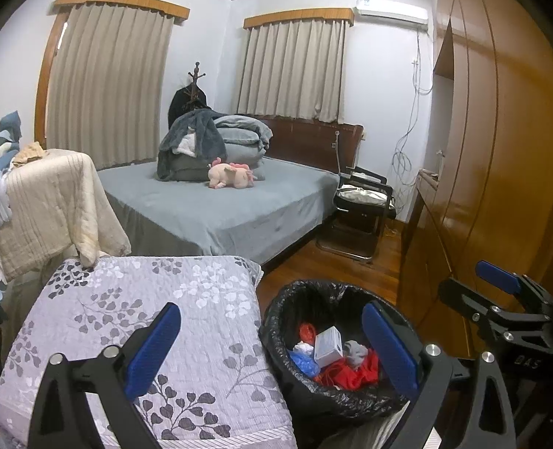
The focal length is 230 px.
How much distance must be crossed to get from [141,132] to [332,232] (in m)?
2.482

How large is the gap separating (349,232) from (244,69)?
2.562 metres

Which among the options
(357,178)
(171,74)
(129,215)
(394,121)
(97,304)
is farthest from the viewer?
(171,74)

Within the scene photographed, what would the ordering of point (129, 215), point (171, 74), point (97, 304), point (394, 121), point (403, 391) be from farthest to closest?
point (171, 74) > point (394, 121) > point (129, 215) > point (97, 304) > point (403, 391)

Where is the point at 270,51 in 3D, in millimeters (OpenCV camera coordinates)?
(-60, -2311, 2373)

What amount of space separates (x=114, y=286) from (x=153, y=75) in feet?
9.133

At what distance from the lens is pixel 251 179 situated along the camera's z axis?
144.3cm

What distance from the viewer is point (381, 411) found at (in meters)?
0.228

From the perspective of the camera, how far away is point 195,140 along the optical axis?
1436mm

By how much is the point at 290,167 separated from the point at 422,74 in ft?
6.401

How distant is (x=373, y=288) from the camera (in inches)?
54.63

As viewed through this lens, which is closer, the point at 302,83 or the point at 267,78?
the point at 302,83

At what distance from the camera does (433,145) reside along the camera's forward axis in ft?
6.104

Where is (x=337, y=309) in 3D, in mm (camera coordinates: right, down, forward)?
(148, 203, 506)

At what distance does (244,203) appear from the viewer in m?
1.158

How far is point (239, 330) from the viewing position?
39.2 cm

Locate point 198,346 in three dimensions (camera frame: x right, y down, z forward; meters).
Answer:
(-0.139, 0.217, 0.346)

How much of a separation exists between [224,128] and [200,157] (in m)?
0.304

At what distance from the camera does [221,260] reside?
1.963 feet

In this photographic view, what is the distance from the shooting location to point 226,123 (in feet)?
5.060

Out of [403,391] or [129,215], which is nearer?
[403,391]

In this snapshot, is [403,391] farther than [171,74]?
No

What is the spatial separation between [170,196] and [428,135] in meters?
2.515
